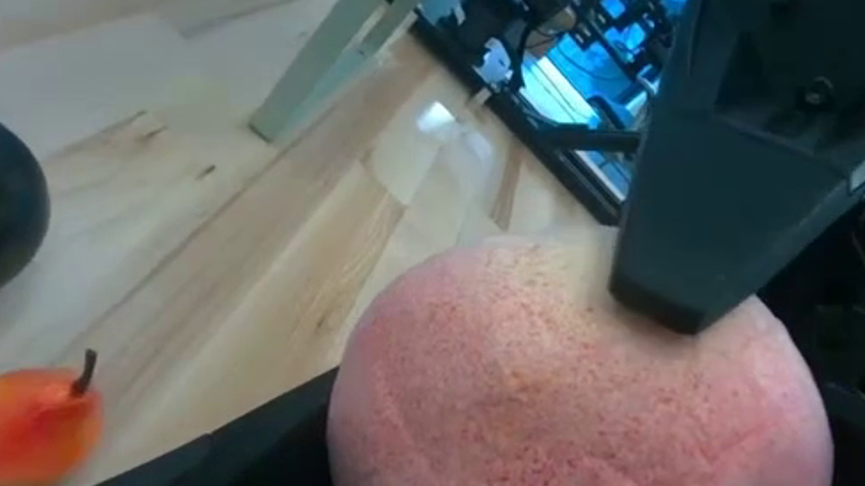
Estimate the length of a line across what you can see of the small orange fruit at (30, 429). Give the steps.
Real span ≈ 3.2 cm
Edge pixels: (14, 371), (46, 485)
Span in the image = √((46 - 14)² + (485 - 371)²) = 118 px
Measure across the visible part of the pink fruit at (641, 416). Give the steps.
Real span ≈ 6.5 cm
Edge pixels: (330, 416), (825, 416)
Span in the image = 825 - 330 = 495 px
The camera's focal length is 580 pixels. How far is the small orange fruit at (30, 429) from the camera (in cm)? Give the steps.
Depth = focal length × real span / span in the image = 580 × 3.2 / 118 = 15.7 cm
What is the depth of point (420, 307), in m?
0.076
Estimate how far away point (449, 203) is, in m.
0.440
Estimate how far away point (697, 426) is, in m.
0.065
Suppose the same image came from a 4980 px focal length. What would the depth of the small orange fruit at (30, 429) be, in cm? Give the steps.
Depth = focal length × real span / span in the image = 4980 × 3.2 / 118 = 135.1 cm
